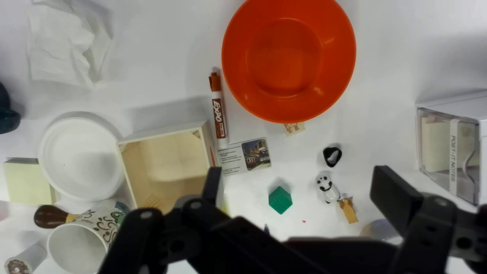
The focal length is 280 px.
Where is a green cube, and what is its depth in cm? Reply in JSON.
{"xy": [280, 199], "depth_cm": 47.3}
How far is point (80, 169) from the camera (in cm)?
50.1
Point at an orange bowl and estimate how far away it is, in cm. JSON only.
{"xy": [289, 57], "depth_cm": 42.7}
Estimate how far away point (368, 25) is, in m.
0.411
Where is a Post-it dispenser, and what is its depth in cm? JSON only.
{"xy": [449, 152], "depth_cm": 34.8}
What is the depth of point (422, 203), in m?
0.121
